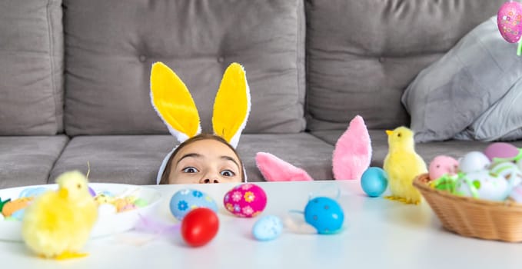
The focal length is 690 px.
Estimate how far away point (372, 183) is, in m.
1.078
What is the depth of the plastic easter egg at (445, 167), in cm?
89.1
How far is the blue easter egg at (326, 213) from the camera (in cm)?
85.7
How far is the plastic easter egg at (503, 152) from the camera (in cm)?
89.6
